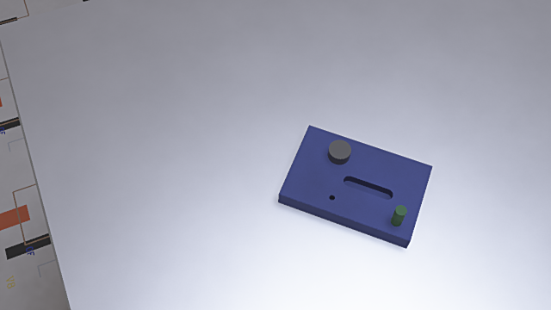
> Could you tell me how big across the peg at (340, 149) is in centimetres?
1.8 cm
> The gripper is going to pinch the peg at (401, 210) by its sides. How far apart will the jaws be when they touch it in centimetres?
0.9 cm
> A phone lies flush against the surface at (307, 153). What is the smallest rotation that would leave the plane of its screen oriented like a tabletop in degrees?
0 deg
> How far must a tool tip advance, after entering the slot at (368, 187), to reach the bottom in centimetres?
0.8 cm
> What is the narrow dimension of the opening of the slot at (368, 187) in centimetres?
1.0 cm
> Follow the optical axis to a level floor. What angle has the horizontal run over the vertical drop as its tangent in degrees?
31 deg
